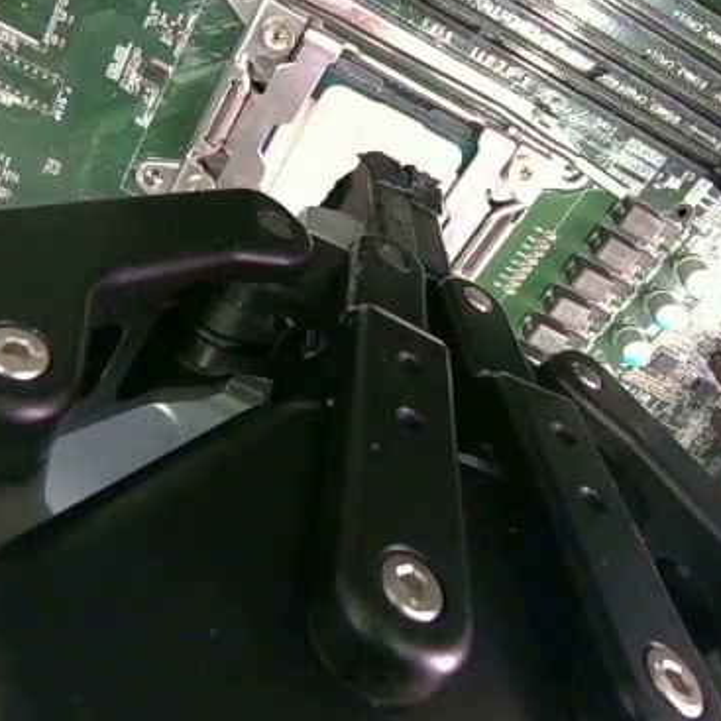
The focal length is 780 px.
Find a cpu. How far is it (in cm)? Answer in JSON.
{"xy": [340, 138], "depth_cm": 19.1}
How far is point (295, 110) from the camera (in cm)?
18.9
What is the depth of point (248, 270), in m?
0.102
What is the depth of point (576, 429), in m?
0.096
